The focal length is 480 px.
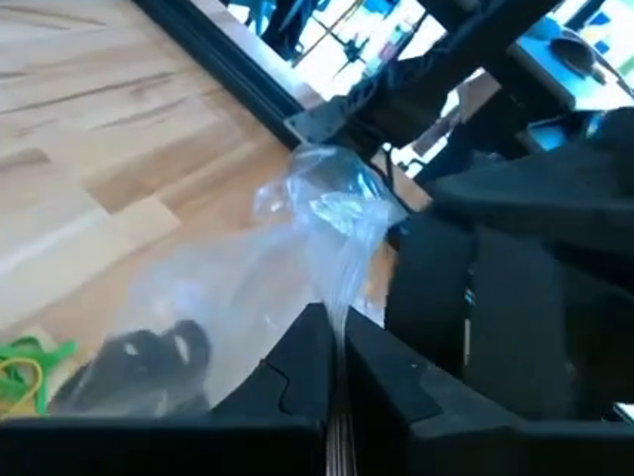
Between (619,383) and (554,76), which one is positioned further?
(554,76)

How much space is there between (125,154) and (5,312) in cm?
19.6

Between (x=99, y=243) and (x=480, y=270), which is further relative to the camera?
(x=99, y=243)

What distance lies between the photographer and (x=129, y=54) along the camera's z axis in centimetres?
54.1

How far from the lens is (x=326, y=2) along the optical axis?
2.56 m

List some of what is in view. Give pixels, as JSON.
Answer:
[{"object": "black bands", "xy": [144, 367]}]

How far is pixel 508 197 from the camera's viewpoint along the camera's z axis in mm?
128

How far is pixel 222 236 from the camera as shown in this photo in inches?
17.88

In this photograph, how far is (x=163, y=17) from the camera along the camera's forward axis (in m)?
0.61

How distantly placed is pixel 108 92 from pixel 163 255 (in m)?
0.20

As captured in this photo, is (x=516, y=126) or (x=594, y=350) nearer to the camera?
(x=594, y=350)

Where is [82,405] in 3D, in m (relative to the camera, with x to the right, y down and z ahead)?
(-0.146, 0.104, 0.283)

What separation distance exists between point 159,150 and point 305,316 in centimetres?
42.1

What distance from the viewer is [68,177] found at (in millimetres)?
389

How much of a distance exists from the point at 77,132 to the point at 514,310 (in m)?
0.42

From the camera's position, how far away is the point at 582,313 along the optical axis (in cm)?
13.5

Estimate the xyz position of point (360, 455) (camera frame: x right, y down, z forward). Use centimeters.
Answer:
(0.7, 3.7, 8.1)

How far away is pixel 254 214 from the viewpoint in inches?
19.66
